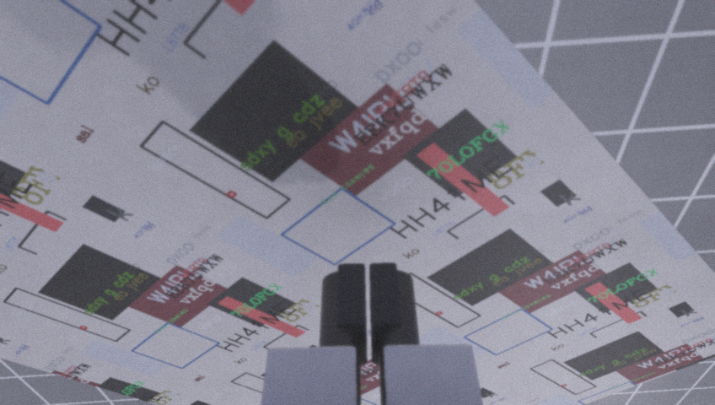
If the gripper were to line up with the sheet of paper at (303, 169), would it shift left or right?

left

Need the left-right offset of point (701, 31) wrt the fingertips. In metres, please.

0.073m right

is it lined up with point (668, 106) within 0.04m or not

no

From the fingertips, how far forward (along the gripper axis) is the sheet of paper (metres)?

approx. 0.018m

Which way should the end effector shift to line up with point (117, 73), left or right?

left

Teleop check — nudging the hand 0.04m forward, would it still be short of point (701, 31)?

no

